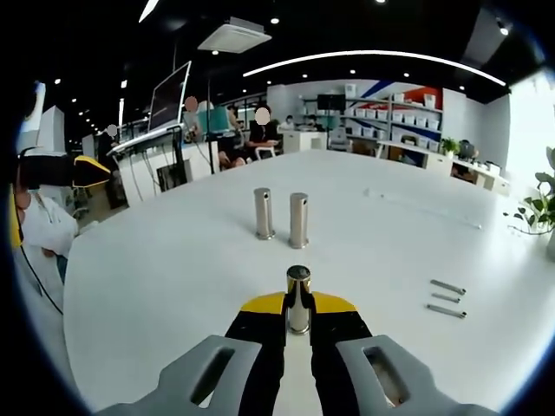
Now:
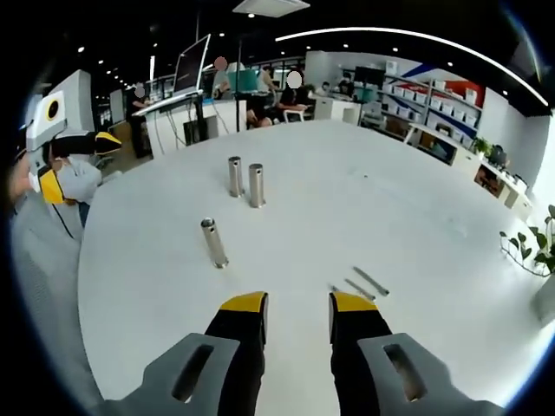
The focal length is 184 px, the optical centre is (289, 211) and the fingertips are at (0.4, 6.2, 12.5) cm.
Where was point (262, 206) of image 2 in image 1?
[305, 246]
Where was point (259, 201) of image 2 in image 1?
[302, 240]
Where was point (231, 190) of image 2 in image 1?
[257, 231]
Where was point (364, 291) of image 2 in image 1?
[450, 298]
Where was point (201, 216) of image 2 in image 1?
[234, 263]
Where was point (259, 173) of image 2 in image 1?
[305, 204]
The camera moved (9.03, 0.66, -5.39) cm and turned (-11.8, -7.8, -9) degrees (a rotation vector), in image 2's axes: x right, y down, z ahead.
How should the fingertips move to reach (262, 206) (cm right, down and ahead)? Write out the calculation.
Match in image 1: (305, 246)
Lens distortion: small
With the camera's turn undone = (305, 246) rotated by (11.8, 7.8, 9) degrees = (327, 212)
Disparity in x = 327 - 262 = 65 px
Pixels from centre = 327 - 289 = 38 px
Depth = (focal length × move right - pixels from centre × move ahead) / disparity = (184 × 9.03 - 38 × (-5.39)) / 65 = (1661.52 - (-204.82)) / 65 = 1866.34 / 65 = 28.7 cm
Right of the camera = (x - centre x) × depth / focal length = (262 - 289) × 28.7 / 184 = -4.2 cm
Down from the camera = (y - centre y) × depth / focal length = (206 - 211) × 28.7 / 184 = -0.8 cm
Offset = (right, down, depth) - fingertips = (-4.2, -0.8, 28.7) - (0.4, 6.2, 12.5) = (-4.6, -7.0, 16.2) cm
Between the fingers? no
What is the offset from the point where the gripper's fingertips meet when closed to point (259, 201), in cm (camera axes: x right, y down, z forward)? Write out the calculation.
Match in image 1: (302, 240)
Lens distortion: small
With the camera's turn undone = (302, 240) rotated by (11.8, 7.8, 9) degrees = (325, 206)
Disparity in x = 325 - 259 = 66 px
Pixels from centre = 325 - 289 = 36 px
Depth = (focal length × move right - pixels from centre × move ahead) / disparity = (184 × 9.03 - 36 × (-5.39)) / 66 = (1661.52 - (-194.04)) / 66 = 1855.56 / 66 = 28.1 cm
Right of the camera = (x - centre x) × depth / focal length = (259 - 289) × 28.1 / 184 = -4.6 cm
Down from the camera = (y - centre y) × depth / focal length = (201 - 211) × 28.1 / 184 = -1.5 cm
Offset = (right, down, depth) - fingertips = (-4.6, -1.5, 28.1) - (0.4, 6.2, 12.5) = (-5.0, -7.7, 15.6) cm
Between the fingers? no
